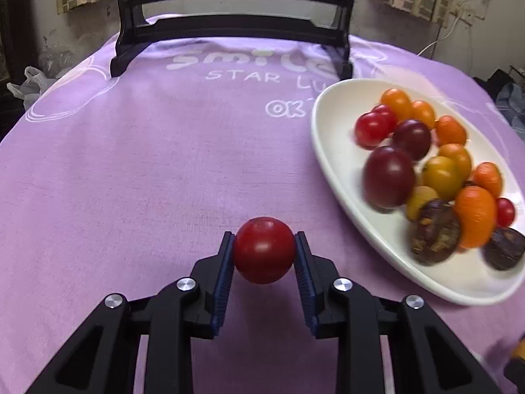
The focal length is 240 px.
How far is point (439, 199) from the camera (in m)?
0.122
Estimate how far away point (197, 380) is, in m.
0.089
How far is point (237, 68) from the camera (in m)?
0.278
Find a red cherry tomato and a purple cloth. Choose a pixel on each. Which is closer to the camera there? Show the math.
Red cherry tomato: at (263, 251), depth ≈ 10.2 cm
Purple cloth: at (122, 181), depth ≈ 16.2 cm
Compare the depths: 10.2 < 16.2
Closer to the camera: red cherry tomato
